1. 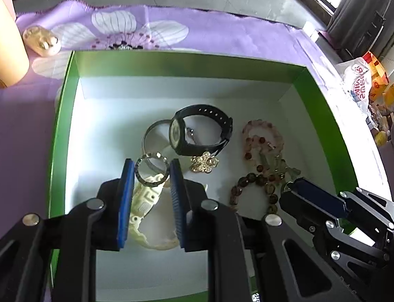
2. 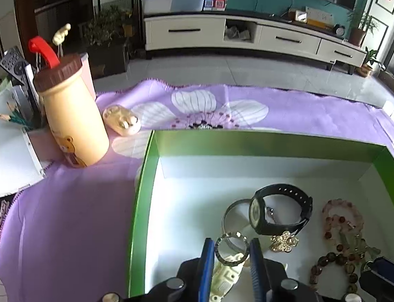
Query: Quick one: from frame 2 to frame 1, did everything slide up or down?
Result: up
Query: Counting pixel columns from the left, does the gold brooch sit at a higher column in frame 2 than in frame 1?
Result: yes
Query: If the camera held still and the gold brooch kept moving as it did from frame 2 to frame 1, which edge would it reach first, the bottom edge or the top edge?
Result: the top edge
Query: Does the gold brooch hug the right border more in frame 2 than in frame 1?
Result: yes
